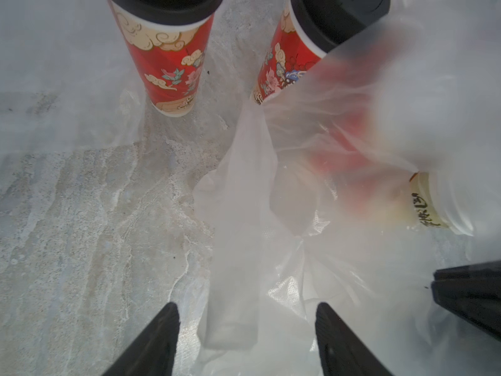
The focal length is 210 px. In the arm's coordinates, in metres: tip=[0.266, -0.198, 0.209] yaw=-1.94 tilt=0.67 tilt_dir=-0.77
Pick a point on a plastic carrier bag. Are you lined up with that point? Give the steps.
Plastic carrier bag: at (325, 252)
Where the gripper would land if lowered vertically: (208, 253)
Offset right in the image ≈ 0.179 m
Offset up in the image ≈ -0.007 m
Image right, in the arm's axes = (cos(yaw), sin(yaw)) = (cos(-1.94), sin(-1.94)) = (-0.361, -0.933)
Image up, in the arm's axes = (-sin(yaw), cos(yaw)) = (0.933, -0.361)
Move = offset right × image right + offset up × image up = 0.179 × (-0.361, -0.933) + (-0.007) × (0.933, -0.361) = (-0.071, -0.164) m
New position = tip + move = (0.266, -0.198) + (-0.071, -0.164) = (0.195, -0.362) m
Length of the move = √((-0.071)² + (-0.164)²) = 0.179 m
Lined up (within 0.02 m)? 0.179 ≥ 0.02, so no
